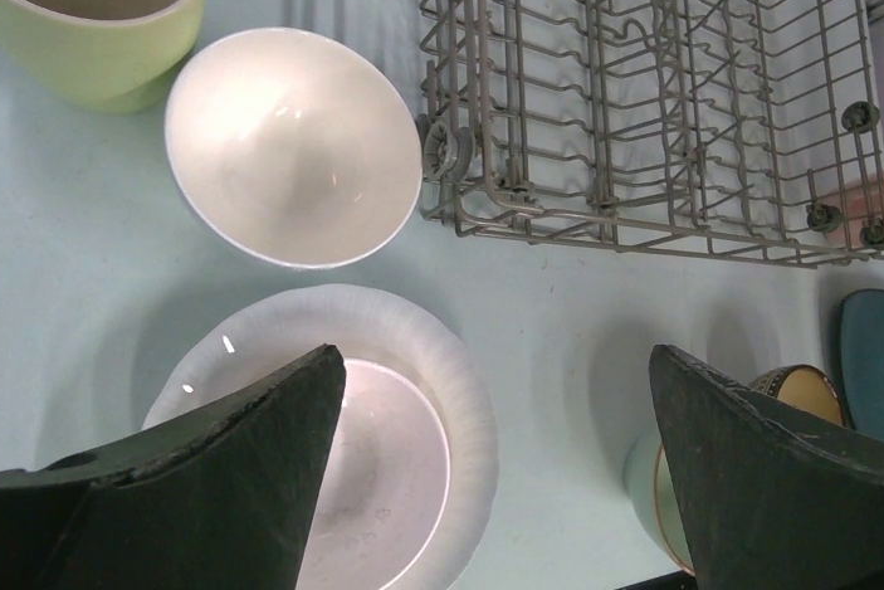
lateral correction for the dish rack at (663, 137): Right.
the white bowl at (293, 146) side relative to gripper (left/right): Left.
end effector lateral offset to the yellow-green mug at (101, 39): 0.140 m left.
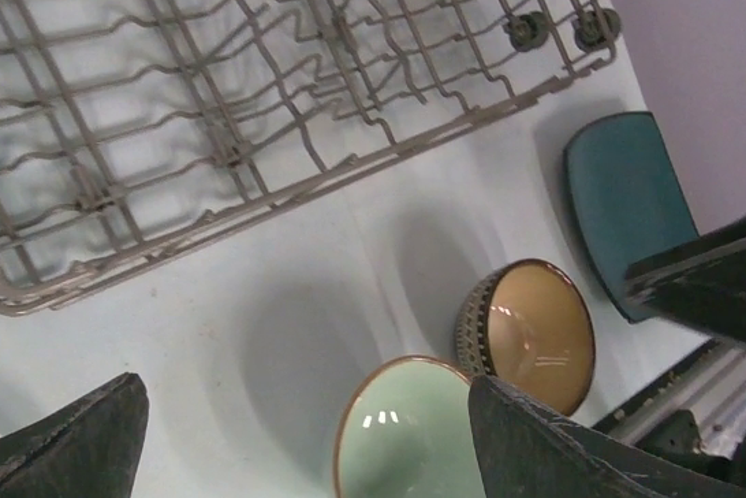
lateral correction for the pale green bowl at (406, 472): Right.
